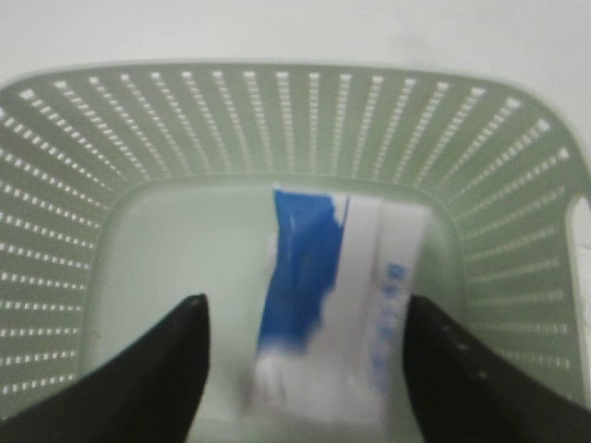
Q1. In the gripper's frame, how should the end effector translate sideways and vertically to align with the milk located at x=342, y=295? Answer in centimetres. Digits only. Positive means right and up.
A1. (1.9, -4.5)

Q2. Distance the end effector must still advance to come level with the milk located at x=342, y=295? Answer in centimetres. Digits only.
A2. 9.1

